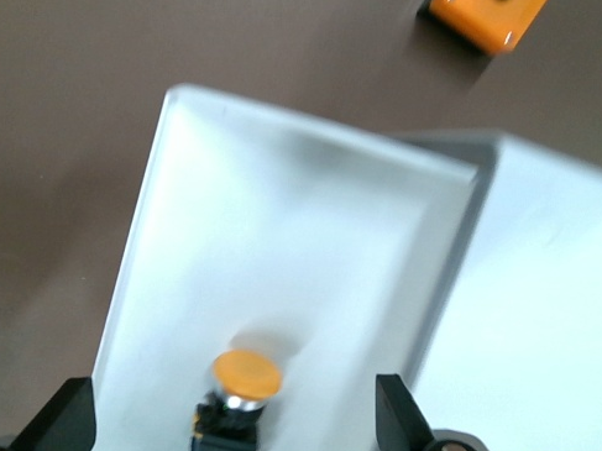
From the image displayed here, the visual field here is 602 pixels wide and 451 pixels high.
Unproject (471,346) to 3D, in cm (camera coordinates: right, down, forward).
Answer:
(7.7, 5.5, 22.4)

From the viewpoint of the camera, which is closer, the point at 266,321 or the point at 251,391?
the point at 251,391

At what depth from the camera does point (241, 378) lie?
0.250 metres

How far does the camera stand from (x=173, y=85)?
44.7cm

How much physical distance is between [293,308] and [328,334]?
2.7cm

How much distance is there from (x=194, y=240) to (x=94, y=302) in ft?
0.906

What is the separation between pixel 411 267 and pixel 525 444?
10.2 cm

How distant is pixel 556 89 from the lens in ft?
1.632

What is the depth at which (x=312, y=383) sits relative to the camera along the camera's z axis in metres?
0.292

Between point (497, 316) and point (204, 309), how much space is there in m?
0.152

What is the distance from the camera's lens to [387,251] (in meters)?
0.280

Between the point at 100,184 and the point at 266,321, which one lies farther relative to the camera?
the point at 100,184

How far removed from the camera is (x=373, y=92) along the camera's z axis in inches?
18.63

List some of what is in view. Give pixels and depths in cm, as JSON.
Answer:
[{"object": "button", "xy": [239, 399], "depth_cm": 25.3}]

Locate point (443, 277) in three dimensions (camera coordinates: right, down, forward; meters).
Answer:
(0.065, 0.024, 0.226)

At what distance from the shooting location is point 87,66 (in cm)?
43.2

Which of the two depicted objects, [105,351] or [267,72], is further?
[267,72]

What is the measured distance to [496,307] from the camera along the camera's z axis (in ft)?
0.727
